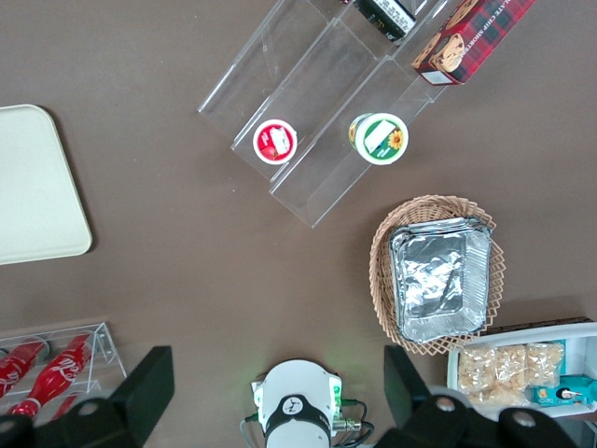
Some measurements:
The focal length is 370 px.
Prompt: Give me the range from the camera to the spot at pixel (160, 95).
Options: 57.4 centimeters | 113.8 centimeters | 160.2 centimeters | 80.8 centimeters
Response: 57.4 centimeters

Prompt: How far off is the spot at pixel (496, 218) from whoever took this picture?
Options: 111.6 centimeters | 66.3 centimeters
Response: 66.3 centimeters

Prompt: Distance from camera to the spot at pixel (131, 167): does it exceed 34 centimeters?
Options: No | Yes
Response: Yes

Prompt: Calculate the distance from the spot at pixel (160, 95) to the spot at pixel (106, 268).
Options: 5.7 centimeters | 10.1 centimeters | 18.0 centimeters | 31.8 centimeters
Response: 31.8 centimeters

